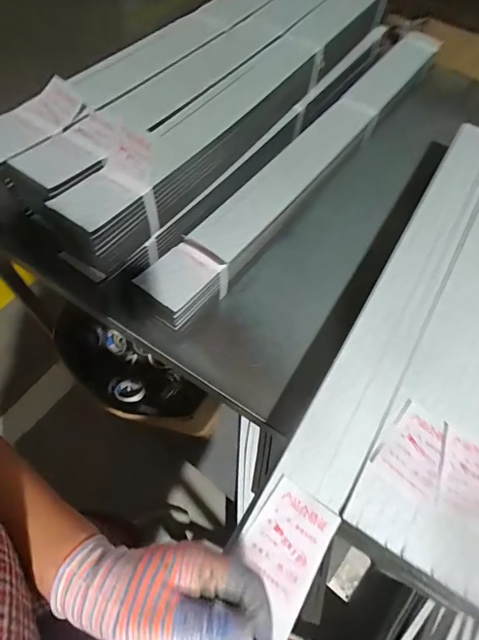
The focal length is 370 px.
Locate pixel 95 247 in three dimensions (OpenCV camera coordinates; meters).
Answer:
(-0.191, -0.096, 0.493)

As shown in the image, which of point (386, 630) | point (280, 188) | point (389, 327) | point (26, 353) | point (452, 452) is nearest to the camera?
point (452, 452)

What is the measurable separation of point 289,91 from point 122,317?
542 millimetres

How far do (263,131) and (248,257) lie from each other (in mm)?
267

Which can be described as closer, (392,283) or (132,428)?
(392,283)

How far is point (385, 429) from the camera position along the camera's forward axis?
46.2 cm

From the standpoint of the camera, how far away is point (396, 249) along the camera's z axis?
0.610 m

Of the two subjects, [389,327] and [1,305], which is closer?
[389,327]

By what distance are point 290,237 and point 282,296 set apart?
0.420 feet

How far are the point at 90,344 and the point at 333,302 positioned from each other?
2.880ft

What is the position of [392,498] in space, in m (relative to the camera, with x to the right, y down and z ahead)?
(0.174, 0.202, 0.422)

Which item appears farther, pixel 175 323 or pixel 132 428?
pixel 132 428

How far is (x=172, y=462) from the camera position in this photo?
4.027ft

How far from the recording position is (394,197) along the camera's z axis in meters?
0.805

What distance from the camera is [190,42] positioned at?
2.158 feet

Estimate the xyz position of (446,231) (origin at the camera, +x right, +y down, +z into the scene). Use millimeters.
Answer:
(356, -152, 640)

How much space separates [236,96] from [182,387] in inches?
30.37

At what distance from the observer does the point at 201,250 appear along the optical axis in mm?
596

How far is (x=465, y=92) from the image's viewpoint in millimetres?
919

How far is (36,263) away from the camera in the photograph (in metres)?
0.688

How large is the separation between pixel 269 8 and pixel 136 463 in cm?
129.2

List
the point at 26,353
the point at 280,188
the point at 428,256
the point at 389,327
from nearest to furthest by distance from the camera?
the point at 389,327 < the point at 428,256 < the point at 280,188 < the point at 26,353

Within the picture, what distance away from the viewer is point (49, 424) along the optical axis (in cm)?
125.6
